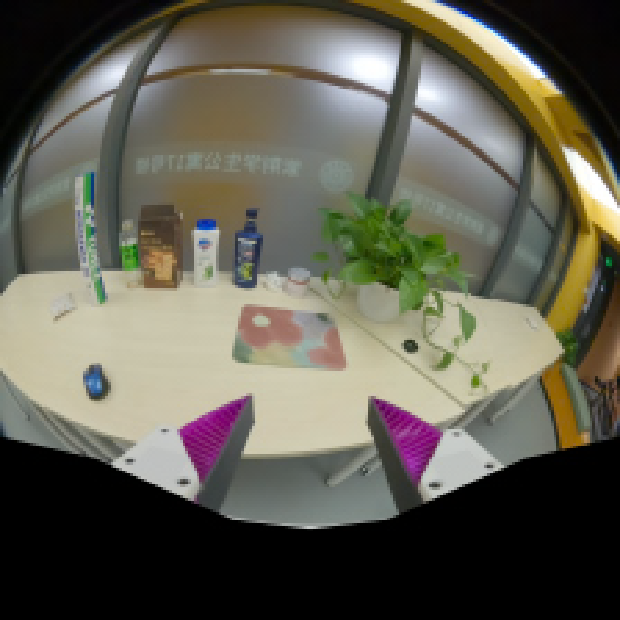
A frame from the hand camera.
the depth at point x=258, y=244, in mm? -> 659 millimetres
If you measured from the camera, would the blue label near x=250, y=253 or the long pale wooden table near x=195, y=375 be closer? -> The long pale wooden table
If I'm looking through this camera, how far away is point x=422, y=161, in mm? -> 744 millimetres
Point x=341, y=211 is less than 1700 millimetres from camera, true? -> Yes
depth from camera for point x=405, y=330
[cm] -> 71.3 centimetres
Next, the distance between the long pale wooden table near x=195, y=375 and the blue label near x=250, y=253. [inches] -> 14.6 inches
